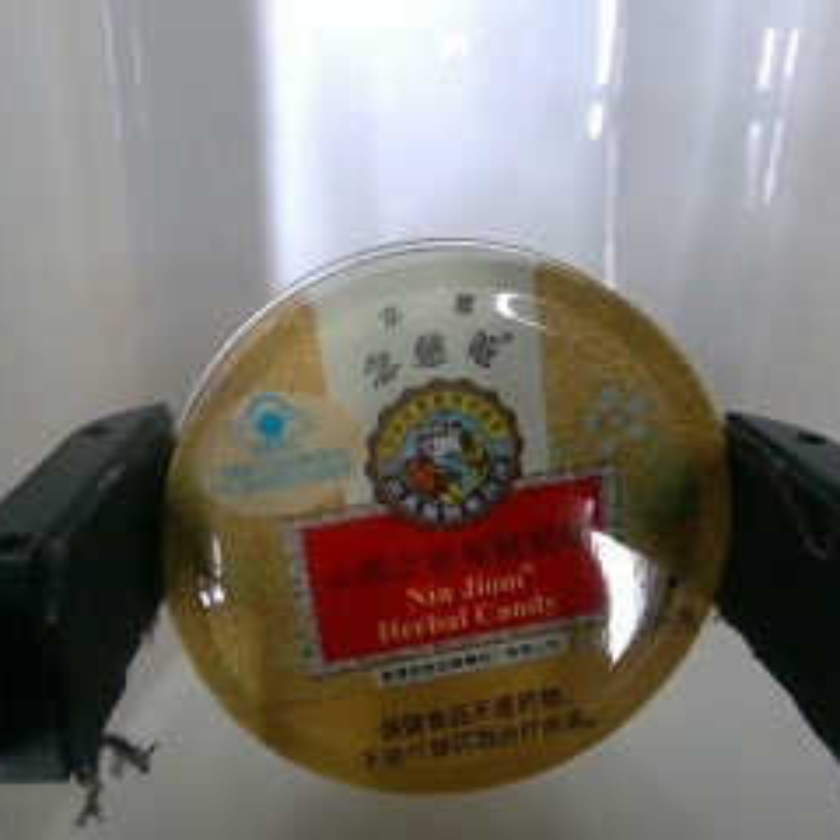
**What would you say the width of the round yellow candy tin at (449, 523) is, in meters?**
0.065 meters

